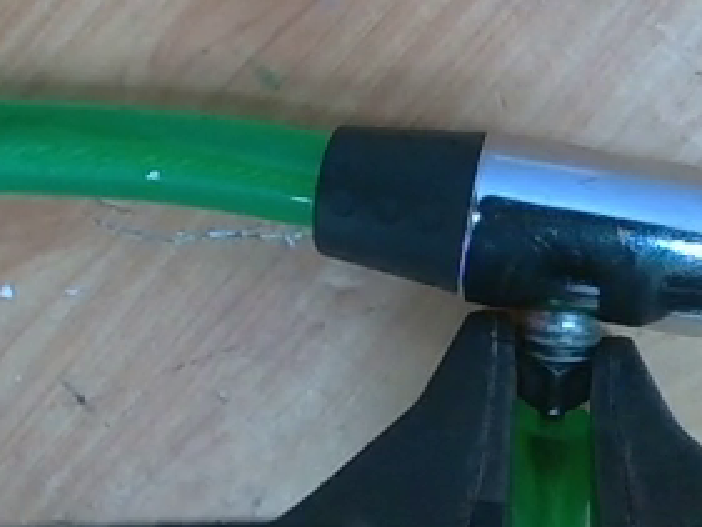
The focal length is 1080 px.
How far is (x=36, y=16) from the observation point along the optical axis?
154 mm

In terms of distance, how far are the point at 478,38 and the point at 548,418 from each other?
0.052 metres

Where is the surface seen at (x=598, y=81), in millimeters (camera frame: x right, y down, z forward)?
(34, -25, 144)

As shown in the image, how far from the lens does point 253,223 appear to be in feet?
0.506

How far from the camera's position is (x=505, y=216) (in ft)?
0.418

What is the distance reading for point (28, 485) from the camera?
164 millimetres

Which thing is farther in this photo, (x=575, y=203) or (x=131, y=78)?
(x=131, y=78)

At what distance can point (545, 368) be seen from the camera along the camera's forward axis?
132mm

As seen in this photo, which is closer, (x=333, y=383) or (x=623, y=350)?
(x=623, y=350)

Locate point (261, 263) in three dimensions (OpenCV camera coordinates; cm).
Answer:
(-1.2, 0.0, 15.5)

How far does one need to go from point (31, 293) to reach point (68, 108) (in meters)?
0.029

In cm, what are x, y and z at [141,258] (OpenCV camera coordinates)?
(-2.8, -0.1, 15.7)

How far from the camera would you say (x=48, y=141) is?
14.4 cm

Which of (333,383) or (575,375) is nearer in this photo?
(575,375)

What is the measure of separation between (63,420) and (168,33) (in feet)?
0.184

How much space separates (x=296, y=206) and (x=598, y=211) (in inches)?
1.48

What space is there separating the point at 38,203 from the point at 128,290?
0.055 ft

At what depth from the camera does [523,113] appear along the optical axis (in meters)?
0.146

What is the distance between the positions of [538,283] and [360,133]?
0.029m

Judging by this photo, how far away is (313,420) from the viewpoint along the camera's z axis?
15.7cm

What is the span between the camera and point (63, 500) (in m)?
0.164
